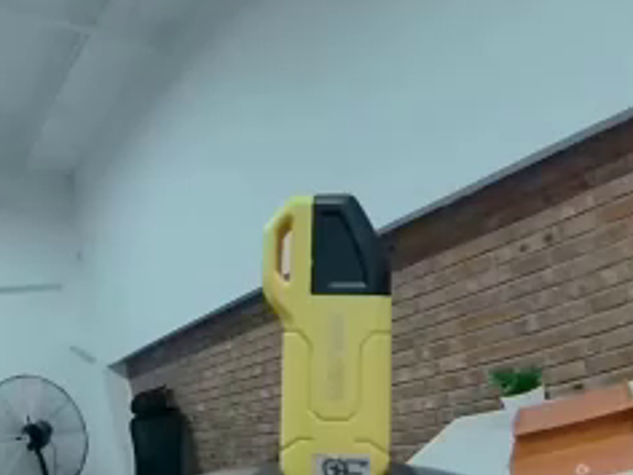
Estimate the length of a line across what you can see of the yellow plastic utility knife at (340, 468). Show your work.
True size ≈ 2.9 cm
Endpoints: (282, 468), (387, 468)
Apparent size = 387 - 282 = 105 px
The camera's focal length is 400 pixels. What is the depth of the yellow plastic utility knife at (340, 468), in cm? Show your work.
Distance = focal length × true size / apparent size = 400 × 2.9 / 105 = 11.0 cm
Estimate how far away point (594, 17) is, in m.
0.955
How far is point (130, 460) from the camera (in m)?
2.819
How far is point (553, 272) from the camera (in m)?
1.190
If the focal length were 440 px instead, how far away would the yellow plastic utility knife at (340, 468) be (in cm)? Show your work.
Distance = focal length × true size / apparent size = 440 × 2.9 / 105 = 12.2 cm
